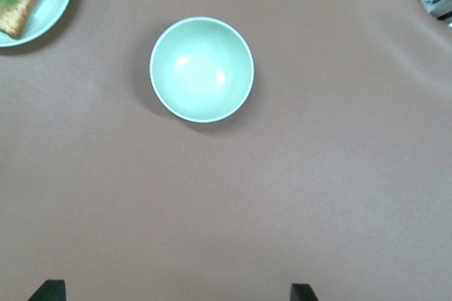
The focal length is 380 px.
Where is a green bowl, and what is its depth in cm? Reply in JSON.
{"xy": [202, 64], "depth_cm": 53.7}
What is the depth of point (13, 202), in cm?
51.9
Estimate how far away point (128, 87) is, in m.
0.535
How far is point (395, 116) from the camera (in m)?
0.584
